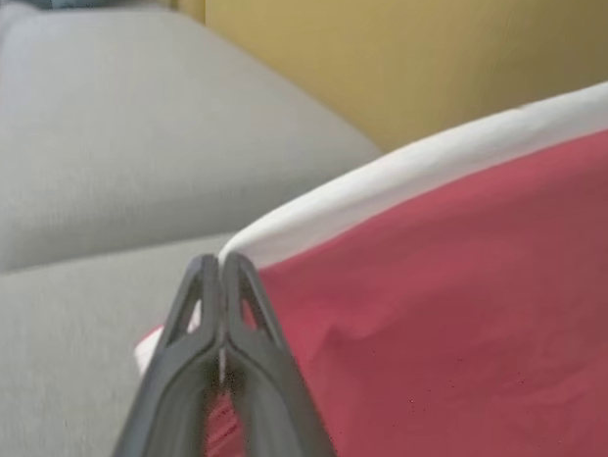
Tell which is farther away: the spot at column 338, row 276 or the spot at column 185, row 59.
Answer: spot at column 185, row 59
What distance separates the spot at column 184, row 375 from the camera? [m] Digits only.
Answer: 0.07
Checking: how far is the spot at column 92, row 253 from my camera right now? [m] Digits only.
Answer: 0.51
Check whether the distance from the camera to the spot at column 247, row 339 is below 0.05 m. (Y/N)
Answer: N
How far does the spot at column 107, row 149 lie from the point of view of this shot? [m] Digits only.
Answer: 0.58
How far does the camera sit from the spot at column 100, row 227? [m] Digits only.
Answer: 0.52
If you stretched a string from the spot at column 92, row 253 straight to the spot at column 107, row 149, how long would it be? [m] Digits only.
Answer: 0.15
